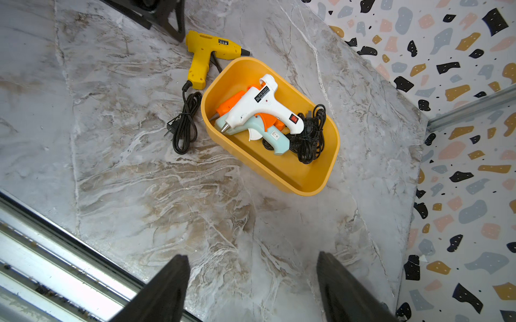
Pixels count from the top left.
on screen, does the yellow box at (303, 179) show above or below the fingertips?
Above
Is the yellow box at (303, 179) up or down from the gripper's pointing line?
down
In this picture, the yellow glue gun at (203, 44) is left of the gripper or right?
left
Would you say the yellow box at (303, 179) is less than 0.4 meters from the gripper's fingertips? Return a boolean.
True
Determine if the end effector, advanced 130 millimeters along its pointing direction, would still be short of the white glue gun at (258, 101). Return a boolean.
True
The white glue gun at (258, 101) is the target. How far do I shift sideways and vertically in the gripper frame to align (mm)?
5 to the right, 38 up
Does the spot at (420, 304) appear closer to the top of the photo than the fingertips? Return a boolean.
False
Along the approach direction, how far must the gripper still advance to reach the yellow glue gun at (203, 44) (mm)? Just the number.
339
